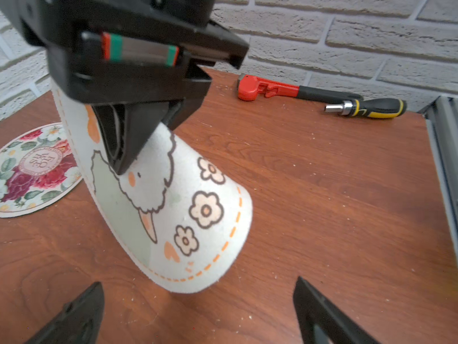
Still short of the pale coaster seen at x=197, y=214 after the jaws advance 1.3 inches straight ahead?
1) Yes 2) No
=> 2)
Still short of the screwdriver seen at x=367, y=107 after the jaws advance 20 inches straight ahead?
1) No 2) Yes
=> 1)
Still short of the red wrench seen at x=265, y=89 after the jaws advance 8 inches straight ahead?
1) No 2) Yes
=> 2)
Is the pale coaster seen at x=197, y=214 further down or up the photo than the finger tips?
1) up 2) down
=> 1)
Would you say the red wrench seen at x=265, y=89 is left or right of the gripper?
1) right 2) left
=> 1)
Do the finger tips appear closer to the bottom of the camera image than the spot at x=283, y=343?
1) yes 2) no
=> 2)
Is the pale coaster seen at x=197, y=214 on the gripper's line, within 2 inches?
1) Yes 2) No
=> 1)
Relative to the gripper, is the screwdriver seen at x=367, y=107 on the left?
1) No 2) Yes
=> 1)
